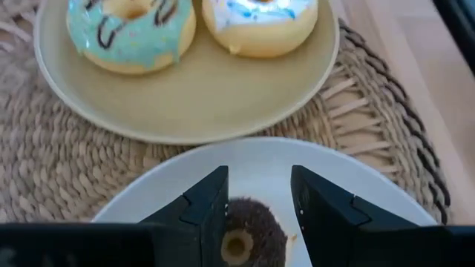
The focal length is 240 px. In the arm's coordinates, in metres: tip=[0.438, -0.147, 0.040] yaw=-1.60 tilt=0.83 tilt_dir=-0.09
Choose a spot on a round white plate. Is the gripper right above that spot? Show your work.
Round white plate: pixel (356, 185)
Spot straight below the gripper: (256, 191)
Gap right in the picture ≈ 0.053 m
Gap up in the picture ≈ 0.002 m
Picture right, in the arm's axes = (cos(yaw), sin(yaw)) = (cos(-1.60), sin(-1.60)) = (-0.029, -1.000)
Picture up, in the arm's axes = (-sin(yaw), cos(yaw)) = (1.000, -0.029)
Move = gap right × picture right + gap up × picture up = 0.053 × (-0.029, -1.000) + 0.002 × (1.000, -0.029) = (0.000, -0.053) m
New position = tip + move = (0.438, -0.147) + (0.000, -0.053) = (0.438, -0.200) m
Distance to move = √(0.000² + (-0.053)²) = 0.053 m
Lined up (within 0.02 m)? 0.053 ≥ 0.02, so no
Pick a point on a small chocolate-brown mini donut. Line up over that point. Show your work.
Small chocolate-brown mini donut: pixel (249, 236)
Spot straight below the gripper: (256, 191)
Gap right in the picture ≈ -0.005 m
Gap up in the picture ≈ -0.023 m
Picture right, in the arm's axes = (cos(yaw), sin(yaw)) = (cos(-1.60), sin(-1.60)) = (-0.029, -1.000)
Picture up, in the arm's axes = (-sin(yaw), cos(yaw)) = (1.000, -0.029)
Move = gap right × picture right + gap up × picture up = -0.005 × (-0.029, -1.000) + (-0.023) × (1.000, -0.029) = (-0.023, 0.006) m
New position = tip + move = (0.438, -0.147) + (-0.023, 0.006) = (0.415, -0.141) m
Distance to move = √((-0.023)² + 0.006²) = 0.024 m
Lined up before moving (within 0.02 m)? 0.024 ≥ 0.02, so no
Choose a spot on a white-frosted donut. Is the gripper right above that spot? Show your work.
White-frosted donut: pixel (260, 22)
Spot straight below the gripper: (256, 191)
Gap right in the picture ≈ 0.003 m
Gap up in the picture ≈ 0.099 m
Picture right, in the arm's axes = (cos(yaw), sin(yaw)) = (cos(-1.60), sin(-1.60)) = (-0.029, -1.000)
Picture up, in the arm's axes = (-sin(yaw), cos(yaw)) = (1.000, -0.029)
Move = gap right × picture right + gap up × picture up = 0.003 × (-0.029, -1.000) + 0.099 × (1.000, -0.029) = (0.099, -0.006) m
New position = tip + move = (0.438, -0.147) + (0.099, -0.006) = (0.537, -0.153) m
Distance to move = √(0.099² + (-0.006)²) = 0.099 m
Lined up (within 0.02 m)? 0.099 ≥ 0.02, so no
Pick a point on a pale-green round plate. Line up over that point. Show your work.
Pale-green round plate: pixel (193, 104)
Spot straight below the gripper: (256, 191)
Gap right in the picture ≈ -0.039 m
Gap up in the picture ≈ 0.059 m
Picture right, in the arm's axes = (cos(yaw), sin(yaw)) = (cos(-1.60), sin(-1.60)) = (-0.029, -1.000)
Picture up, in the arm's axes = (-sin(yaw), cos(yaw)) = (1.000, -0.029)
Move = gap right × picture right + gap up × picture up = -0.039 × (-0.029, -1.000) + 0.059 × (1.000, -0.029) = (0.060, 0.037) m
New position = tip + move = (0.438, -0.147) + (0.060, 0.037) = (0.498, -0.110) m
Distance to move = √(0.060² + 0.037²) = 0.070 m
Lined up before moving (within 0.02 m)? 0.070 ≥ 0.02, so no
